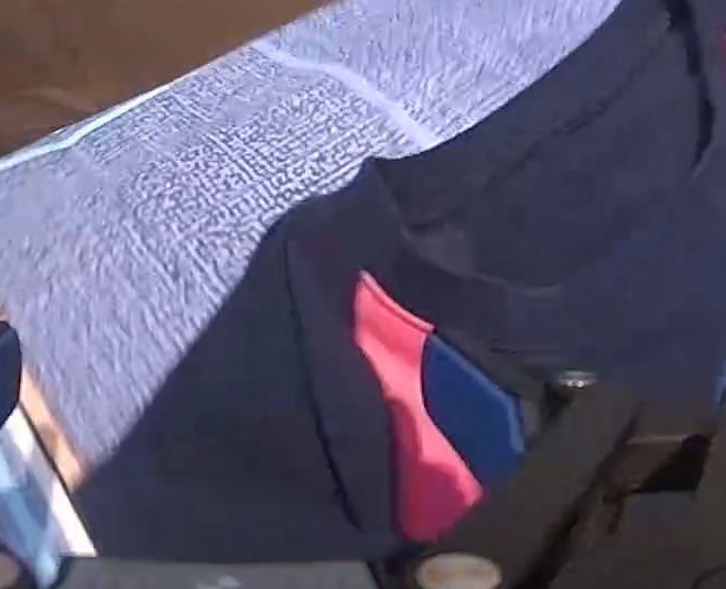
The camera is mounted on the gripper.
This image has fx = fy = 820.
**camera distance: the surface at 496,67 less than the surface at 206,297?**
no

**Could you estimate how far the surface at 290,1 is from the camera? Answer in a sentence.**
By my estimate, the surface at 290,1 is 781 millimeters from the camera.

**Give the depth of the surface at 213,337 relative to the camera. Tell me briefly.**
The depth at the surface at 213,337 is 219 millimeters.

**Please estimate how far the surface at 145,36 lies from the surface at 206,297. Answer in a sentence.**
Taking depth into account, the surface at 145,36 and the surface at 206,297 are 510 millimeters apart.

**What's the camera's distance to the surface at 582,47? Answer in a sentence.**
The image puts the surface at 582,47 at a depth of 277 millimeters.

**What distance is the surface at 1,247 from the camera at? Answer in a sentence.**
From the viewpoint of this photo, the surface at 1,247 is 241 millimeters away.

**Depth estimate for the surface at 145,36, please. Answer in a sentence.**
From the lens, the surface at 145,36 is about 668 millimeters away.

